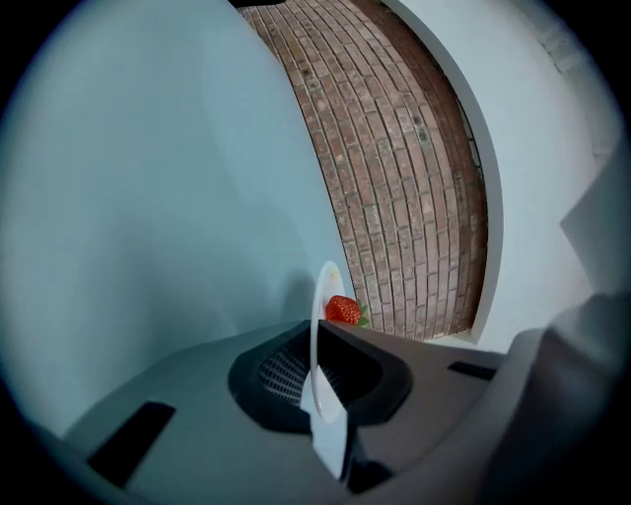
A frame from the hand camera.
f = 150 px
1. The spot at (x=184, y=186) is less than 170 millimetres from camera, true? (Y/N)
Y.
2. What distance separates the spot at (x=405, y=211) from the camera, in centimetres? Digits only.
53.6
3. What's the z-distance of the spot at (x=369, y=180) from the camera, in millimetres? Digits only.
528
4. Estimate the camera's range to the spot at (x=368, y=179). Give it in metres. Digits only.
0.528
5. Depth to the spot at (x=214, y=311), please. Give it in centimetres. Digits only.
8.1
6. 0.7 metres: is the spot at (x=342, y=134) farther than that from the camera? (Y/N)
N.
